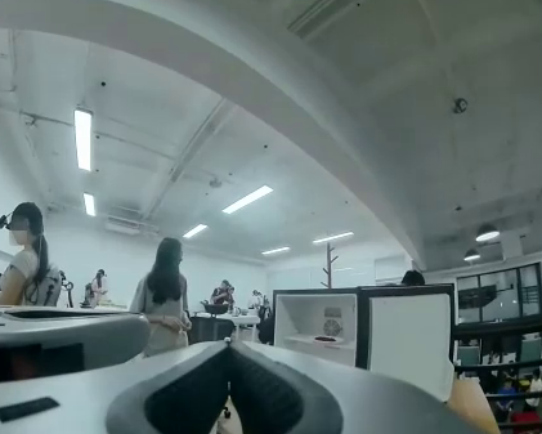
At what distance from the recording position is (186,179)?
373.7 cm

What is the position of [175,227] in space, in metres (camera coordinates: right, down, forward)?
(-2.758, 0.247, 5.210)

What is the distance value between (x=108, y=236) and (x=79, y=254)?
0.953m

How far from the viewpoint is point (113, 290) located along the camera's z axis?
12.448 feet

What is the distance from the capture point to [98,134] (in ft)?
7.151

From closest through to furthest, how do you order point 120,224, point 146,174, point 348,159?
1. point 348,159
2. point 146,174
3. point 120,224

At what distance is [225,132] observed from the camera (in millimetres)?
2863

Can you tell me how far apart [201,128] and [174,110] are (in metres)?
0.426

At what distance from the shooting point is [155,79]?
177.6 centimetres

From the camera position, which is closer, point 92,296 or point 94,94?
point 94,94

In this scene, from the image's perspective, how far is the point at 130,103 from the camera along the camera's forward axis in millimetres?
1950

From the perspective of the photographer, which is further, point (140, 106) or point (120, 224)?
point (120, 224)

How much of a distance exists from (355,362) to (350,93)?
277.3 cm

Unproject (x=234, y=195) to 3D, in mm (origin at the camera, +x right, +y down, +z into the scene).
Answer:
(-819, -519, 4460)

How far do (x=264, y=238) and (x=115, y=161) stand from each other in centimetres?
470.2

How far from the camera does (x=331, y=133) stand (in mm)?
1237

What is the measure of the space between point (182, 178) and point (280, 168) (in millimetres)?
1951

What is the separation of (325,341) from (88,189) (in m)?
5.187

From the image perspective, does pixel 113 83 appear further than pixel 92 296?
No

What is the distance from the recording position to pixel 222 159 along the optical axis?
340.8cm

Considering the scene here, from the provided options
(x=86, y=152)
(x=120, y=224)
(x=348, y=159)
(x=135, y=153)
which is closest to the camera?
(x=348, y=159)

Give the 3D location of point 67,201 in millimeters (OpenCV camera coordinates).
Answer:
(-5120, -634, 3376)

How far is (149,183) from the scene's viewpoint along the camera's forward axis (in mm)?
3534
